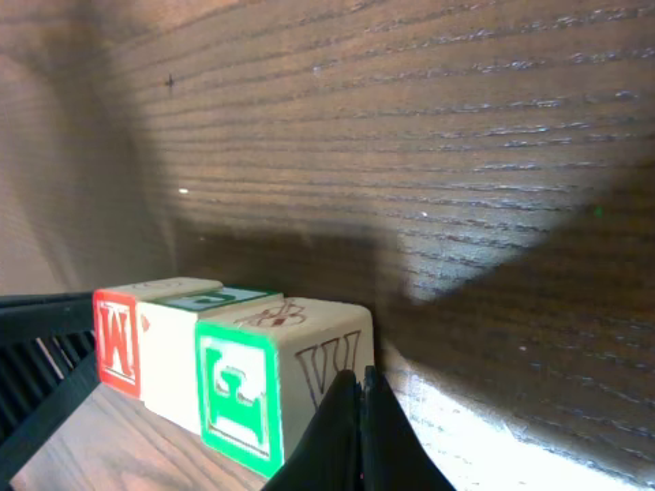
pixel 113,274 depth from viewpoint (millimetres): 202
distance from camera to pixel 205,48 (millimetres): 130
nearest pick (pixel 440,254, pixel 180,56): pixel 440,254
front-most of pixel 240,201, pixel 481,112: pixel 481,112
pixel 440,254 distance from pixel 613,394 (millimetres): 40
